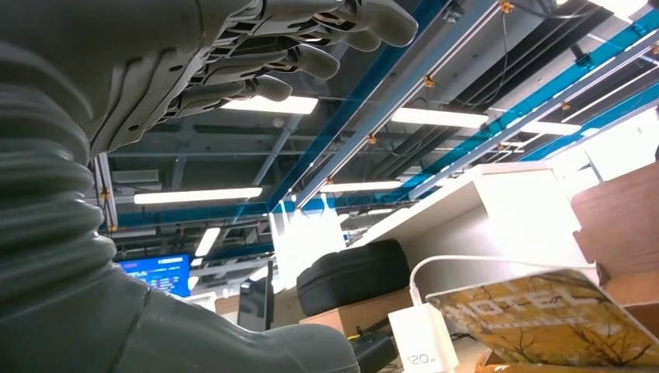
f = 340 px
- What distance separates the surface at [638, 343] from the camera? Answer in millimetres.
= 93
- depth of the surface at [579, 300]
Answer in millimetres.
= 90
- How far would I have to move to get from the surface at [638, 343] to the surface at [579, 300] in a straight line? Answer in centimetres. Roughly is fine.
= 2
